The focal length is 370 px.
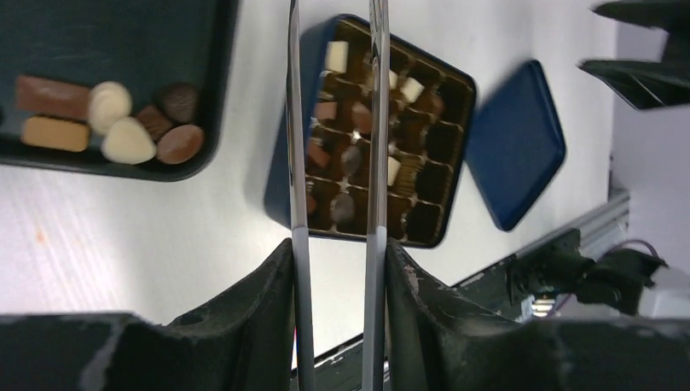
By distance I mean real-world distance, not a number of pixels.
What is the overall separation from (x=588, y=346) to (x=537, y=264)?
631 mm

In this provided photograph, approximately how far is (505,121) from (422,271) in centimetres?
45.7

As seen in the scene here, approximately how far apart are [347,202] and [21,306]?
0.852ft

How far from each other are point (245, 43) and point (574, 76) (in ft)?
1.71

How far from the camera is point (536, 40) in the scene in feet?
1.67

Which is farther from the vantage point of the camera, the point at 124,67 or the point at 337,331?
the point at 337,331

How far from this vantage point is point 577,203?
644mm

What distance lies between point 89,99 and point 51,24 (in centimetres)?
5.2

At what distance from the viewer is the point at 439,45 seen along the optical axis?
418 millimetres

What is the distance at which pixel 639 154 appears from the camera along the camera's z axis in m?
0.71

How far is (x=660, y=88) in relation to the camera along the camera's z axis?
305 millimetres

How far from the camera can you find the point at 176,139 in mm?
275

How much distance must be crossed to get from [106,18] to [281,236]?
0.22 meters

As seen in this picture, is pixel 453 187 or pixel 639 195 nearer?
pixel 453 187

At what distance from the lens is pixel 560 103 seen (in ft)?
1.85

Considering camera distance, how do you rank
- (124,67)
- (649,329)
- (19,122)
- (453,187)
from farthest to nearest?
(453,187) → (124,67) → (19,122) → (649,329)

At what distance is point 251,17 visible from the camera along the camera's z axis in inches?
12.03

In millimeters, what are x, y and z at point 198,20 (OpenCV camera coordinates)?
(-114, -135, 284)

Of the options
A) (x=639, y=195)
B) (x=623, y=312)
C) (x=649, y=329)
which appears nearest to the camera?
(x=649, y=329)

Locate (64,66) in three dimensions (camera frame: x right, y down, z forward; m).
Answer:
(-0.189, -0.087, 0.246)

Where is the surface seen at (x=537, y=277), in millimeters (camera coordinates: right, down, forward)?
(309, 132, 588)

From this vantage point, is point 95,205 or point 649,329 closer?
point 649,329

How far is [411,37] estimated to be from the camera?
396 millimetres
